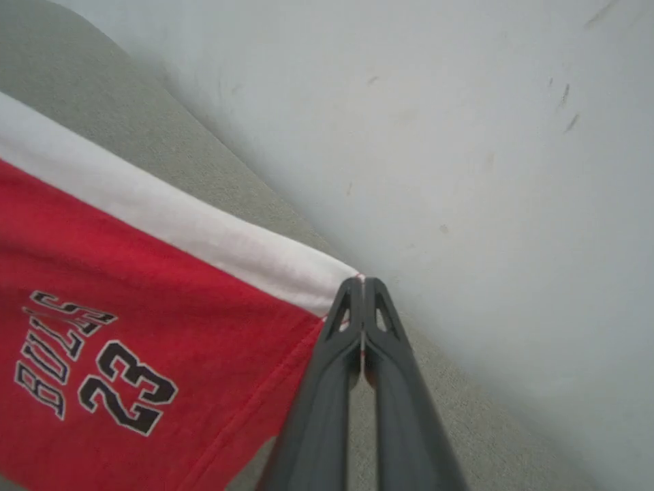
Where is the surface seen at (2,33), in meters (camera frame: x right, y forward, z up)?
(-0.378, 0.403, 0.246)

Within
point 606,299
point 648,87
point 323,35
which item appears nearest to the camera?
point 648,87

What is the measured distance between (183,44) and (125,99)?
0.184m

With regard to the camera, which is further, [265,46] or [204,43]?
[204,43]

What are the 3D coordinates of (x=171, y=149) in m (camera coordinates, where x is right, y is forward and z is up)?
(-0.162, 0.366, 0.100)

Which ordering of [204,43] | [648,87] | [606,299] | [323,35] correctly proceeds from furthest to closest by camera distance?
[204,43], [323,35], [606,299], [648,87]

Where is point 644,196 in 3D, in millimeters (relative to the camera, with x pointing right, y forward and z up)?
(245, 229, 38)

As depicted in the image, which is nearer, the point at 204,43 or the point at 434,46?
the point at 434,46

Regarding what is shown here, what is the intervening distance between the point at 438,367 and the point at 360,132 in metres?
0.261

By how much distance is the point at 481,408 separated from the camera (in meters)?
0.284

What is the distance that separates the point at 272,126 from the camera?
1.539 ft

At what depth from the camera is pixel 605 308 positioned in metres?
0.281

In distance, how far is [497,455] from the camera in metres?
0.257

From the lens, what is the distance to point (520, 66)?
9.86 inches

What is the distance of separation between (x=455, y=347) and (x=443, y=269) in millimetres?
116

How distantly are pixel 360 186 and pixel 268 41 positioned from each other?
20.6 centimetres

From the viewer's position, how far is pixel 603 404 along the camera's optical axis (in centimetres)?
31.9

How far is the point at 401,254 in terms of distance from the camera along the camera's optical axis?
1.368 ft

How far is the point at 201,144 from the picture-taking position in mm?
395

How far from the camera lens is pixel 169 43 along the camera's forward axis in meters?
0.541

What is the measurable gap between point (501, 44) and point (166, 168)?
32.0 centimetres

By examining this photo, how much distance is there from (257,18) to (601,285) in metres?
0.472

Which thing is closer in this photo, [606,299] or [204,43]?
[606,299]
